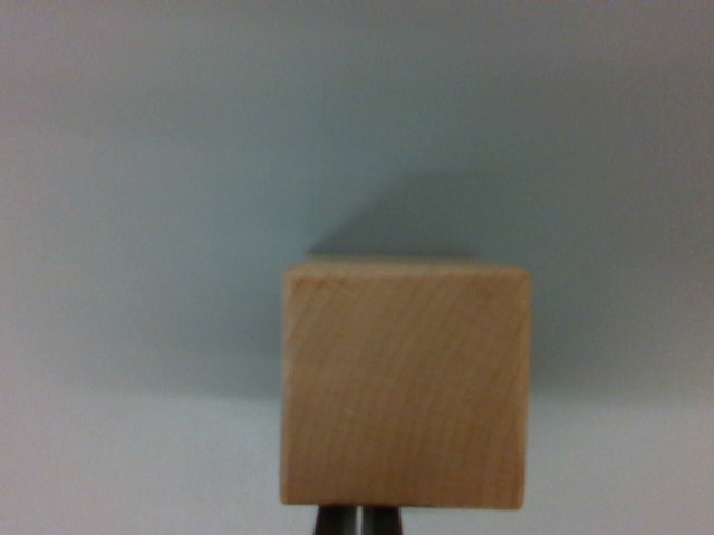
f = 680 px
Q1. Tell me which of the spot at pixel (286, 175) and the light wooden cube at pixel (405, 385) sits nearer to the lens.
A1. The light wooden cube at pixel (405, 385)

